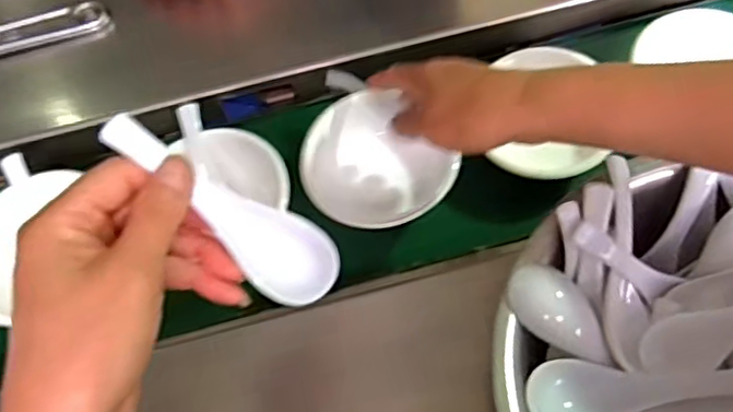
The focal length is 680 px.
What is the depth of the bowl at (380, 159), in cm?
51.1
